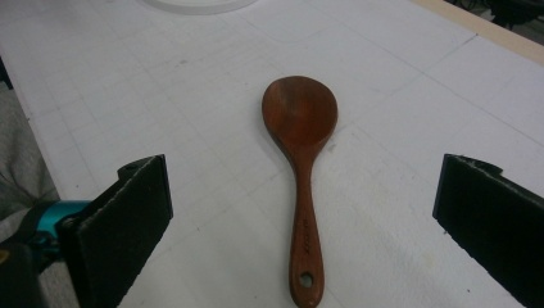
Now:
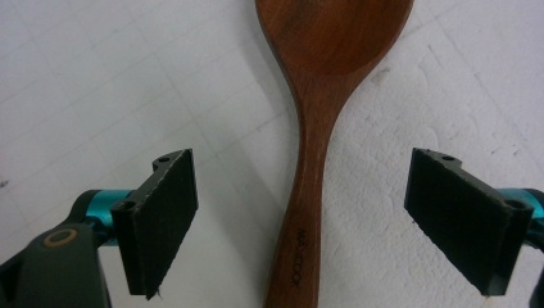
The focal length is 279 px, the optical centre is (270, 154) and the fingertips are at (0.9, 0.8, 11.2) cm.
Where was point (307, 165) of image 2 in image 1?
[302, 187]
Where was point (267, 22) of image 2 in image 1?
[270, 127]
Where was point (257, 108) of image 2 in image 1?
[269, 168]
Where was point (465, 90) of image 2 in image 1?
[376, 150]
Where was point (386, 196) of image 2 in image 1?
[350, 207]
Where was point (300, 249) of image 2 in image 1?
[306, 230]
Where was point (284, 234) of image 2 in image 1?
[295, 225]
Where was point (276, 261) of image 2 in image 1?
[293, 241]
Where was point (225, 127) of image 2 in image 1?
[252, 179]
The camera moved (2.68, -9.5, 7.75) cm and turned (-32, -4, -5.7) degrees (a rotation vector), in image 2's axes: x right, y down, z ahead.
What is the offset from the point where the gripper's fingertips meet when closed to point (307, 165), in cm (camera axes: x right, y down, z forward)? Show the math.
In image 1: (302, 187)
Lens distortion: small
Corrected for the turn = (302, 187) rotated by (32, 4, 5.7) degrees = (331, 27)
Shift in y = 27 - 165 = -138 px
Pixels from centre = 27 - 154 = -127 px
Depth = (focal length · move down - pixels from centre · move ahead) / shift = (279 · (-9.5) - (-127) · 7.75) / (-138) = (-2650.5 - (-984.25)) / (-138) = -1666.25 / (-138) = 12.1 cm
Right of the camera = (x - centre x) · depth / focal length = (307 - 270) · 12.1 / 279 = 1.6 cm
Down from the camera = (y - centre y) · depth / focal length = (165 - 154) · 12.1 / 279 = 0.5 cm
Offset = (right, down, depth) - fingertips = (1.6, 0.5, 12.1) - (0.9, 0.8, 11.2) = (0.7, -0.3, 0.9) cm
Would the fingertips close on that exact spot? maybe
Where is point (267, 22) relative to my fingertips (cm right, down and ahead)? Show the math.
In image 1: (270, 127)
Lens distortion: small
Corrected for the turn = (270, 127) rotated by (32, 4, 5.7) degrees = (305, -59)
Shift in y = -59 - 22 = -81 px
Pixels from centre = -59 - 154 = -213 px
Depth = (focal length · move down - pixels from centre · move ahead) / shift = (279 · (-9.5) - (-213) · 7.75) / (-81) = (-2650.5 - (-1650.75)) / (-81) = -999.75 / (-81) = 12.3 cm
Right of the camera = (x - centre x) · depth / focal length = (267 - 270) · 12.3 / 279 = -0.1 cm
Down from the camera = (y - centre y) · depth / focal length = (22 - 154) · 12.3 / 279 = -5.8 cm
Offset = (right, down, depth) - fingertips = (-0.1, -5.8, 12.3) - (0.9, 0.8, 11.2) = (-1.0, -6.6, 1.1) cm
Would the fingertips close on that exact spot? no
